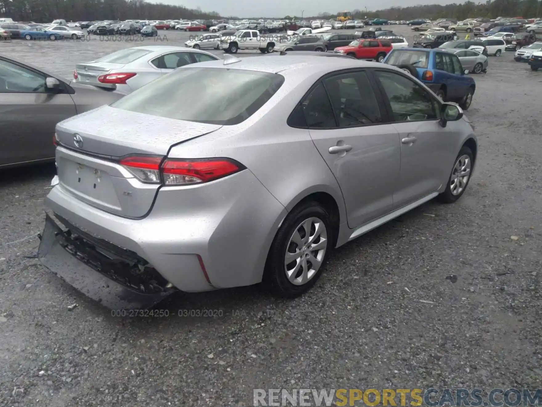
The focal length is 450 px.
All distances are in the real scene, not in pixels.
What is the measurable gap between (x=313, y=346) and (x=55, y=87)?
439 centimetres

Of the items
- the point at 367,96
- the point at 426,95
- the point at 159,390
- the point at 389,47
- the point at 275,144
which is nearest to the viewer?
the point at 159,390

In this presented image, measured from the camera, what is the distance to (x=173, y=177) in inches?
98.9

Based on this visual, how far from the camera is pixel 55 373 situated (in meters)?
2.51

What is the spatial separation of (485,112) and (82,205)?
40.1 feet

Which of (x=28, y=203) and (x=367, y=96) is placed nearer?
(x=367, y=96)

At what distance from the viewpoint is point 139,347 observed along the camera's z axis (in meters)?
2.75

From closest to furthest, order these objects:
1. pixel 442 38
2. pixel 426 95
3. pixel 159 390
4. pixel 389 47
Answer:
1. pixel 159 390
2. pixel 426 95
3. pixel 389 47
4. pixel 442 38

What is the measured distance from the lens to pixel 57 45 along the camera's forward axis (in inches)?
1601

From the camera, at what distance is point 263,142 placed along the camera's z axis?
2814 millimetres

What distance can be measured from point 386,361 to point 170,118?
204cm

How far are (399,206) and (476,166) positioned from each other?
3.53m

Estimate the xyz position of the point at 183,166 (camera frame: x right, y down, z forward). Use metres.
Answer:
(-0.49, -0.20, 2.50)

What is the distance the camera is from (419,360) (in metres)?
2.73

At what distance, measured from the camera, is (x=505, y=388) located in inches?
101

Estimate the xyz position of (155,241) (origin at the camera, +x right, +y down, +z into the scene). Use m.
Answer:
(-0.65, 0.21, 2.53)

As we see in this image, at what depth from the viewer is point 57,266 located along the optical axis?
3.12m

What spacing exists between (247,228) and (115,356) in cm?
109

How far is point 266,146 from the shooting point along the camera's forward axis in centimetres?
282

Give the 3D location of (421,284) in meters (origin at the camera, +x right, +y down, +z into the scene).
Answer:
(1.18, 0.64, 3.57)

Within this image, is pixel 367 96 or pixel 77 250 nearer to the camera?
pixel 77 250

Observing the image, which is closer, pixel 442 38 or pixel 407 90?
pixel 407 90

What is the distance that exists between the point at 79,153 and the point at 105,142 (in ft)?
1.08
